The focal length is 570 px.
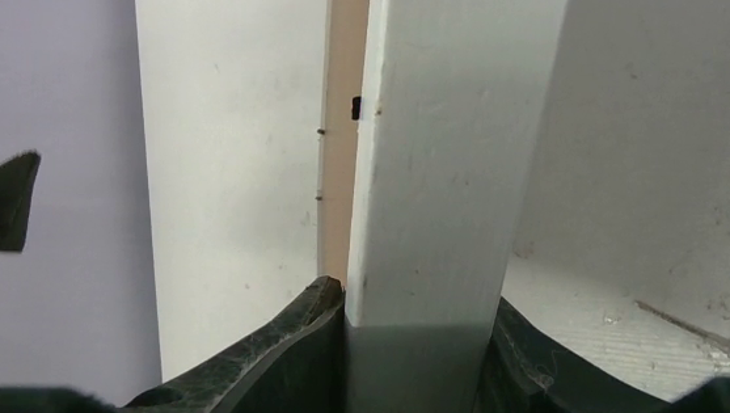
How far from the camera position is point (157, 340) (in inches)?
35.34

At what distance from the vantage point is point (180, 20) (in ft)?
2.514

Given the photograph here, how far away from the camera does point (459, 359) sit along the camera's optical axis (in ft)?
0.356

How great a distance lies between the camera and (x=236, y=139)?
0.699 m

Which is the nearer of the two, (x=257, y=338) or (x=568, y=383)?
(x=568, y=383)

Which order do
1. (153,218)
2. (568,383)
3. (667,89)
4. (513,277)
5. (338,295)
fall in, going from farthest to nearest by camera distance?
(153,218)
(513,277)
(667,89)
(338,295)
(568,383)

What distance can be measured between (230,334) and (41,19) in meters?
0.486

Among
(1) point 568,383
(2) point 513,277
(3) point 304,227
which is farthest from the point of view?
(3) point 304,227

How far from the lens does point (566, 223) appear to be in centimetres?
41.9

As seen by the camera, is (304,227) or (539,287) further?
(304,227)

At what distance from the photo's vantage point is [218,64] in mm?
715

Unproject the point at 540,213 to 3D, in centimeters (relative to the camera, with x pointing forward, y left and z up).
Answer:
(43.3, -13.7, -0.5)

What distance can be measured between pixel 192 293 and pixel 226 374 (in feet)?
2.446

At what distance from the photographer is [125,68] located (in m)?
0.867

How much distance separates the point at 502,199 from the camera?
0.098m

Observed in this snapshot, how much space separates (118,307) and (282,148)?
402 mm

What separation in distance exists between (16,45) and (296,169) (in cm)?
42.9

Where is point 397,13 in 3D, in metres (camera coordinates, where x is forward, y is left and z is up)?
(0.088, -0.005, 0.030)

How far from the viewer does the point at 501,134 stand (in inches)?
3.72

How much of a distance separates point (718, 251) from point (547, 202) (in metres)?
0.124

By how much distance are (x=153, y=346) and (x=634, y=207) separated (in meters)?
0.753

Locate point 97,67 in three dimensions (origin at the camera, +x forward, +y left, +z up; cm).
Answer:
(83.9, 37.5, 19.6)

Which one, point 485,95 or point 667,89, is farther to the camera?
point 667,89
